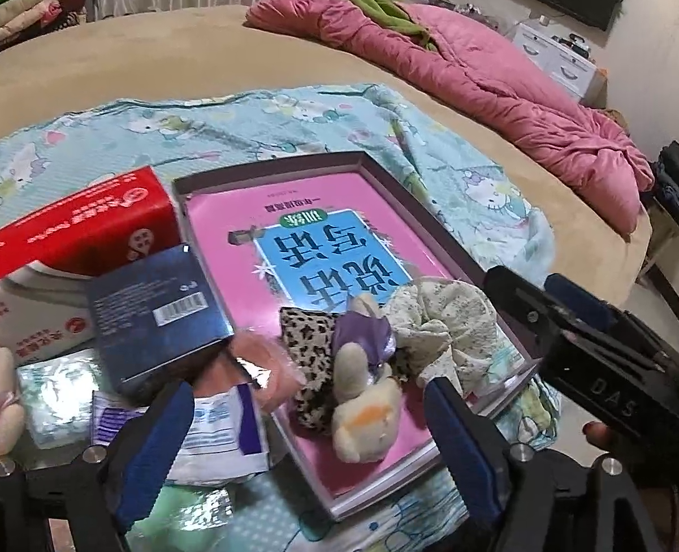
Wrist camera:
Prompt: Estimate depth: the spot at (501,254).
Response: about 37.0 cm

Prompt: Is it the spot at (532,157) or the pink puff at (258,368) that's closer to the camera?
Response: the pink puff at (258,368)

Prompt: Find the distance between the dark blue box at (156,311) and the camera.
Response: about 17.2 cm

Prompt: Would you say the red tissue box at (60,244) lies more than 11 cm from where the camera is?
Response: yes

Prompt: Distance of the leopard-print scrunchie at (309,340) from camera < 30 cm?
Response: yes

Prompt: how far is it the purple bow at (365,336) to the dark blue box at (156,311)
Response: about 11.6 cm

